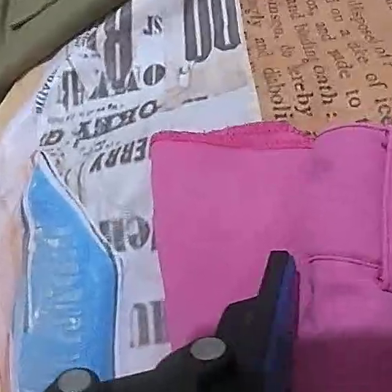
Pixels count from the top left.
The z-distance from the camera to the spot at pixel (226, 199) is 0.14m.
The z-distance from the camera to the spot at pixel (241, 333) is 0.09m.
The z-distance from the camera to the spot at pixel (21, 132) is 0.22m.
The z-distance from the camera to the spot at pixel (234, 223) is 0.13m.
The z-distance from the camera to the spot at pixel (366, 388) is 0.10m.
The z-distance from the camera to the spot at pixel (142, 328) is 0.14m.
